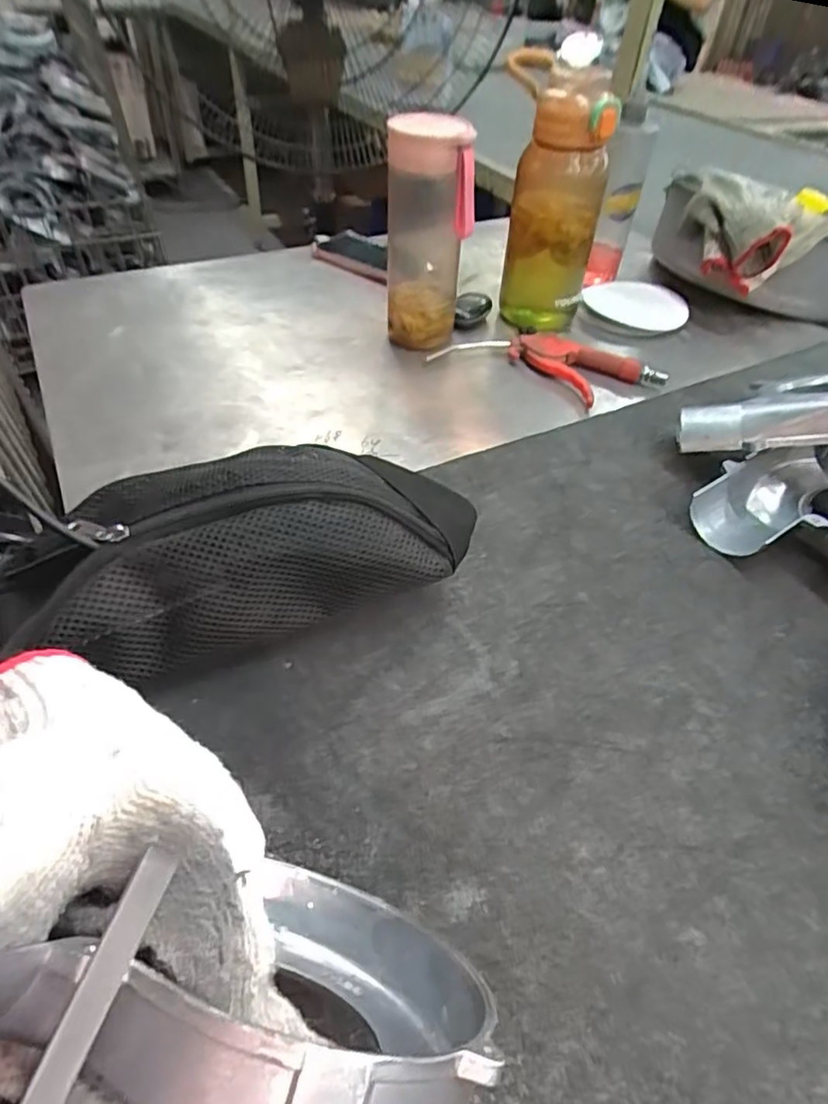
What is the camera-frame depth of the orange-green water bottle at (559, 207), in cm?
60.4
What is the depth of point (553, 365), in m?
0.58
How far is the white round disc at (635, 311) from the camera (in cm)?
70.6
